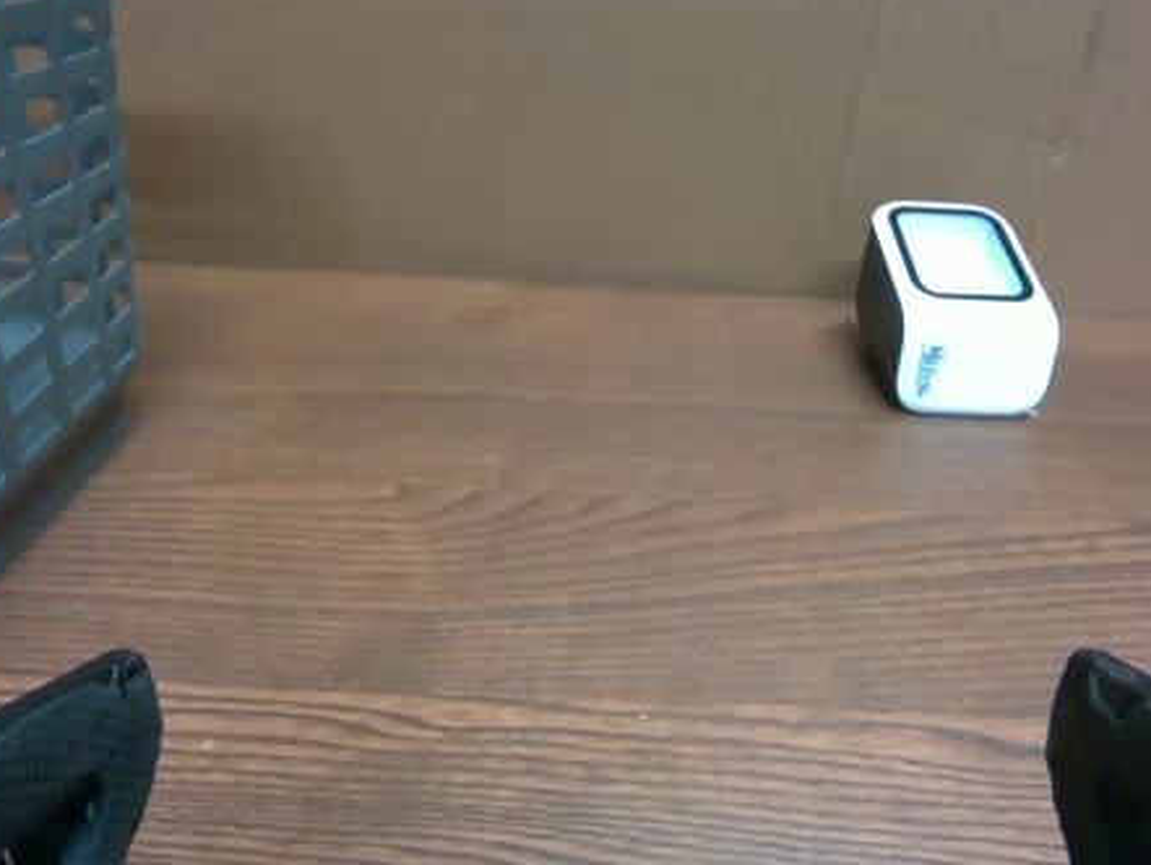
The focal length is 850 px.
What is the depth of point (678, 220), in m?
0.604
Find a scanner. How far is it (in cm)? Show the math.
Position in the image: (959, 311)
Edges: (858, 308), (1053, 308)
Size in the image = 1053 - 858 = 195 px
Physical size ~ 10.9 cm
Distance from the camera = focal length * physical size / size in the image = 850 * 10.9 / 195 = 47.5 cm
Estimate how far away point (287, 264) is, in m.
0.631
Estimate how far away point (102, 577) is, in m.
0.332
